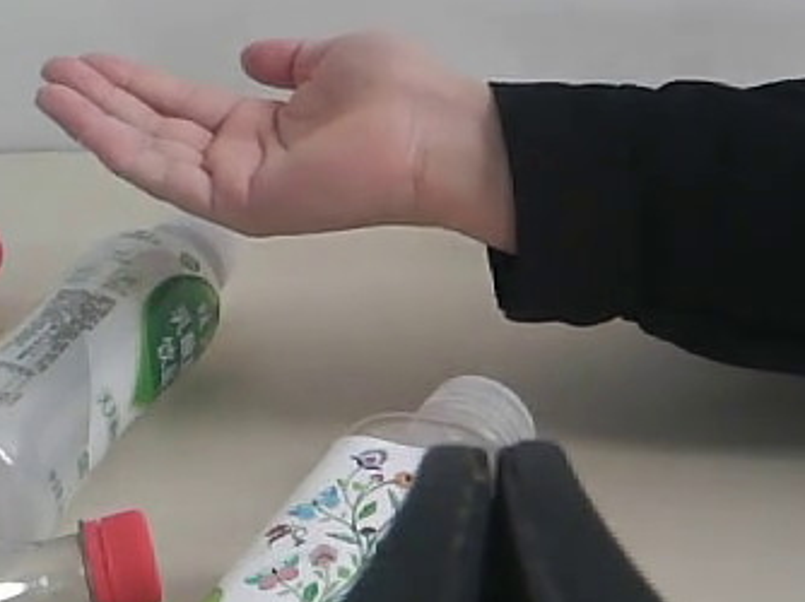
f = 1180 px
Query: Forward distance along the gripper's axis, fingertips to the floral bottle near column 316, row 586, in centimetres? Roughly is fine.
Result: 16 cm from the fingertips.
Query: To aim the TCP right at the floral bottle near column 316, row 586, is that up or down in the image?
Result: Down from the camera's view.
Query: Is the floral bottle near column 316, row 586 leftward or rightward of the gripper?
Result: left
